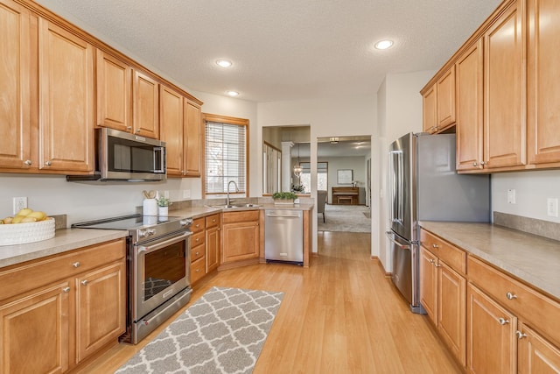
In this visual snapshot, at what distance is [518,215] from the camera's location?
1913 mm

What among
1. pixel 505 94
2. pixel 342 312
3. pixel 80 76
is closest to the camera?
pixel 505 94

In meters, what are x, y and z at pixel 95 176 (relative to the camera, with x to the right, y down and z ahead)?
(-1.50, -0.09, 2.08)

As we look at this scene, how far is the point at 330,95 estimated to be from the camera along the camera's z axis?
416 cm

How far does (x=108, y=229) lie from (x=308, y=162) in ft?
35.0

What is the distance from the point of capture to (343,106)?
4.27 metres

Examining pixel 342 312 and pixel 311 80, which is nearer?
pixel 342 312

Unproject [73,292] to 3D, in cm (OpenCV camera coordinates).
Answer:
(-127, 65, 157)

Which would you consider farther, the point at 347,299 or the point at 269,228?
the point at 269,228

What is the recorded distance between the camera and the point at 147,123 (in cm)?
262

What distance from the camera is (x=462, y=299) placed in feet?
5.18

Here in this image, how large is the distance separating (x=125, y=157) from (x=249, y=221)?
196 cm

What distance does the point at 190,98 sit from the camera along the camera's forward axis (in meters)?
3.38

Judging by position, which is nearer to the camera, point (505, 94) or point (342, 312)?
point (505, 94)

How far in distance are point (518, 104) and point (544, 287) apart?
3.54ft

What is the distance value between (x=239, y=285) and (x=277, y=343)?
3.96 ft

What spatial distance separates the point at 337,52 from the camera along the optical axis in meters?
2.79

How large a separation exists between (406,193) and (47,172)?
9.64 ft

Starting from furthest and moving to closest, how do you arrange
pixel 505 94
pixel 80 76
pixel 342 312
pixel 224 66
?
1. pixel 224 66
2. pixel 342 312
3. pixel 80 76
4. pixel 505 94

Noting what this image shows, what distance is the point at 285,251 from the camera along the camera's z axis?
3816 mm

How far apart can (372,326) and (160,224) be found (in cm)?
205

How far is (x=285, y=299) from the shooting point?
275cm

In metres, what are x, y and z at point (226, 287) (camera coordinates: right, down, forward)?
(-0.64, 1.20, 3.05)
